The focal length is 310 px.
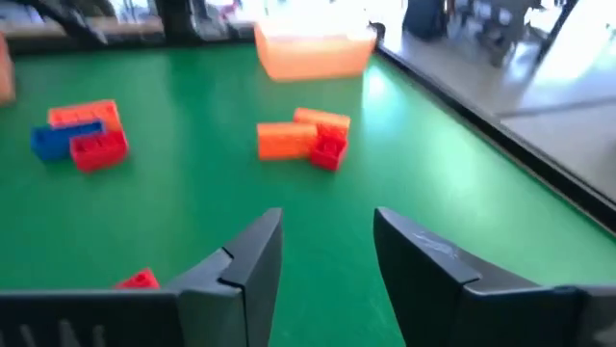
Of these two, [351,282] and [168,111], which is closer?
[351,282]

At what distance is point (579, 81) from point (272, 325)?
3797 mm

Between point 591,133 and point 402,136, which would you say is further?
point 591,133

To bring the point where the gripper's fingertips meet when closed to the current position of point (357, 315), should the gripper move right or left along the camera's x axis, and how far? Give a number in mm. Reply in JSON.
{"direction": "right", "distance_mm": 26}

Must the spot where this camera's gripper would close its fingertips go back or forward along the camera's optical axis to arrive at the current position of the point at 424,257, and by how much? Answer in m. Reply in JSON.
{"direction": "back", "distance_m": 0.038}

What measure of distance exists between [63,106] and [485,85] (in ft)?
9.957

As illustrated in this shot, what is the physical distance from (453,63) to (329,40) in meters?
2.997

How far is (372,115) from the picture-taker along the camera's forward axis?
1.440 ft

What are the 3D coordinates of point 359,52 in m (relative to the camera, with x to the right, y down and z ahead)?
(0.086, -0.192, 0.506)

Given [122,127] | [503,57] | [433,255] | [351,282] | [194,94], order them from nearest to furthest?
[433,255] < [351,282] < [122,127] < [194,94] < [503,57]

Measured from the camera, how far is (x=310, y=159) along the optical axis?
0.353 m

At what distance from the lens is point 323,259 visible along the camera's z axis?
257 millimetres

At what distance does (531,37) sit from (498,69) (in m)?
0.616

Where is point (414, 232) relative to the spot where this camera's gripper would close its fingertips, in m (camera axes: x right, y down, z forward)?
(0.018, -0.002, -0.025)

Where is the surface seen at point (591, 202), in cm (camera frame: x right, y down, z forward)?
(29.6, 3.2, 32.3)

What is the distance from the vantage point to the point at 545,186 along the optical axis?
0.347m

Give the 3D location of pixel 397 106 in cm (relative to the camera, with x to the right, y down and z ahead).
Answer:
(13.4, -9.7, 46.4)

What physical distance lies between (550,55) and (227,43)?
3.954 meters

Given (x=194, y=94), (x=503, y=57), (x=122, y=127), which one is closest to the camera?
(x=122, y=127)

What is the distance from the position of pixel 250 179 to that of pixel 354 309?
0.531 feet

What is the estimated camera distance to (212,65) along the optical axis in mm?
525

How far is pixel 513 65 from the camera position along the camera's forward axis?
3.067 m

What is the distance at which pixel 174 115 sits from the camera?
1.322 feet

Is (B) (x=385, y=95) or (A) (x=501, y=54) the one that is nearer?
(B) (x=385, y=95)

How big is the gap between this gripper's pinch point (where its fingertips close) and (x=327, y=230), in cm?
17.4

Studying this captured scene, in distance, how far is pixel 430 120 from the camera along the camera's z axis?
0.438 meters

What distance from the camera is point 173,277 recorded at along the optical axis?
9.26 inches
